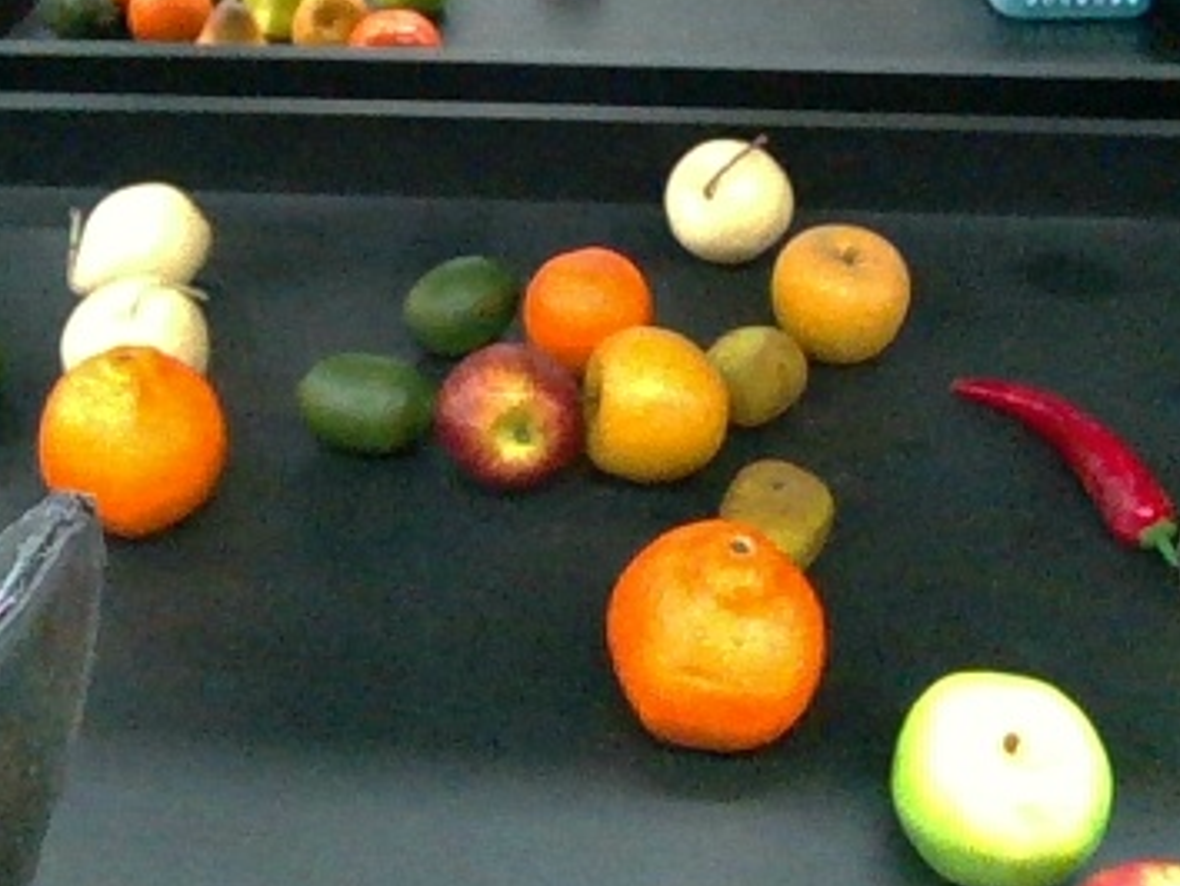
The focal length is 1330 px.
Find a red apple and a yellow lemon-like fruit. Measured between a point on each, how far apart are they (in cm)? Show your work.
Red apple: pixel (508, 414), depth ≈ 71.6 cm
Yellow lemon-like fruit: pixel (655, 401), depth ≈ 72.1 cm
Gap across the image ≈ 8.0 cm
Depth gap = 72.1 − 71.6 = 0.5 cm
Distance = √(gap across the image² + depth gap²) = √(8.0² + 0.5²) = 8.0 cm
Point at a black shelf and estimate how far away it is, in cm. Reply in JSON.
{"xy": [461, 771], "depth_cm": 58.6}
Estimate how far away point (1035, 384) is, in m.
0.827
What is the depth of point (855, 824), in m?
0.560
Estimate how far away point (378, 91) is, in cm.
114.8
